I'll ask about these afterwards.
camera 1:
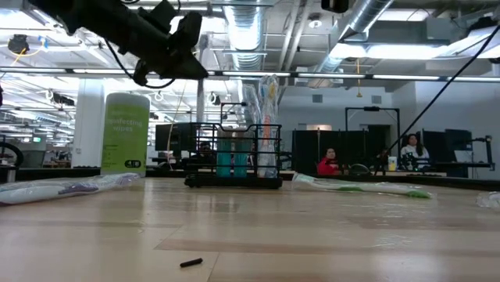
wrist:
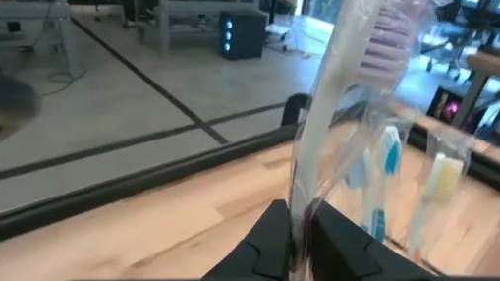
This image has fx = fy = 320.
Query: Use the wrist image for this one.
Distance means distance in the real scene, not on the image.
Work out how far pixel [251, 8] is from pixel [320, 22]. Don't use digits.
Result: one hundred sixty-seven centimetres
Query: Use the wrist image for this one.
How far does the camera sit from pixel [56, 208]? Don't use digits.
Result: thirty-four centimetres
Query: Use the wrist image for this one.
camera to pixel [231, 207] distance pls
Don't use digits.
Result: thirty-nine centimetres
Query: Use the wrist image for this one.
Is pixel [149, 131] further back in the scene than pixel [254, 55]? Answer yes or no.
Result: no
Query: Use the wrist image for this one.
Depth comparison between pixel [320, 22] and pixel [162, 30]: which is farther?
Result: pixel [320, 22]
